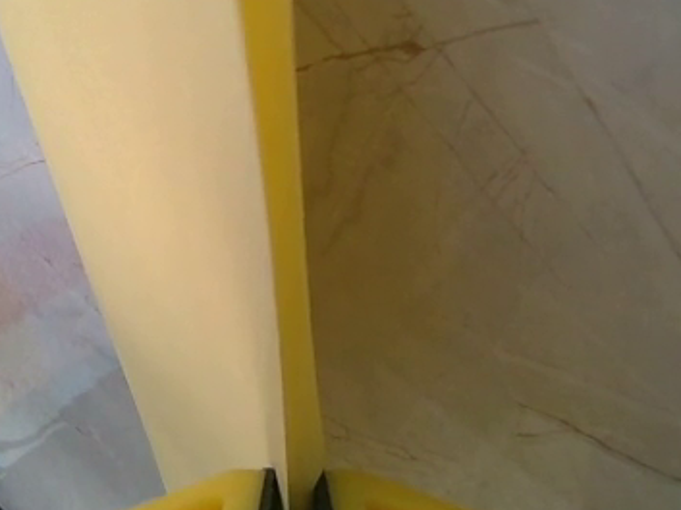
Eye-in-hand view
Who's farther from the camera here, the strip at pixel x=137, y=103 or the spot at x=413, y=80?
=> The strip at pixel x=137, y=103 is the more distant one.
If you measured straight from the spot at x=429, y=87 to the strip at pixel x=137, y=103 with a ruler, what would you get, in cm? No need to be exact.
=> The distance is about 5 cm.
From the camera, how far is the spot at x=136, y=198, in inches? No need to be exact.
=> 5 in, roughly.
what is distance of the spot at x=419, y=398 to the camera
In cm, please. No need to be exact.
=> That's 11 cm.
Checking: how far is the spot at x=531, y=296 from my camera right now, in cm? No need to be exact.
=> Close to 8 cm.
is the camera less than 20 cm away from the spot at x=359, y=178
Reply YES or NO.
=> YES
